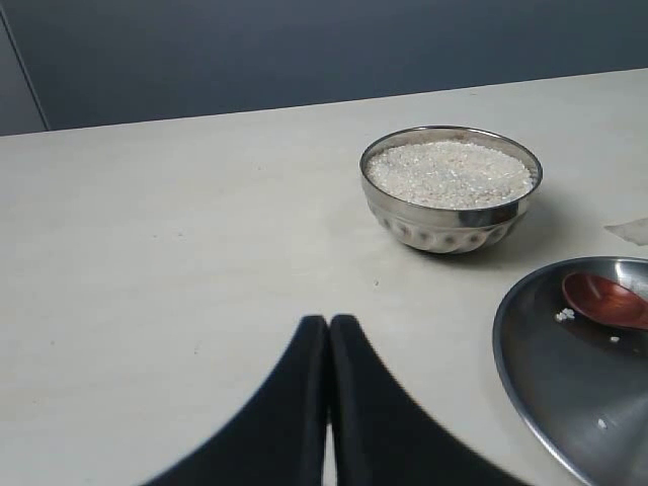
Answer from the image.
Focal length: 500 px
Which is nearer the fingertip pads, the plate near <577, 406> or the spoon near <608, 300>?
the plate
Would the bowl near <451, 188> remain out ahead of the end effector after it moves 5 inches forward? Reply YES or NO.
YES
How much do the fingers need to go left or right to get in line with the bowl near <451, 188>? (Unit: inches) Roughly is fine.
right 4 inches
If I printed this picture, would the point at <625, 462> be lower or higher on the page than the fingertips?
lower
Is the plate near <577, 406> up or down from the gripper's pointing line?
down
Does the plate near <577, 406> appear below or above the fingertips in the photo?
below
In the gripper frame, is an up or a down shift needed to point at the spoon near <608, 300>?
down
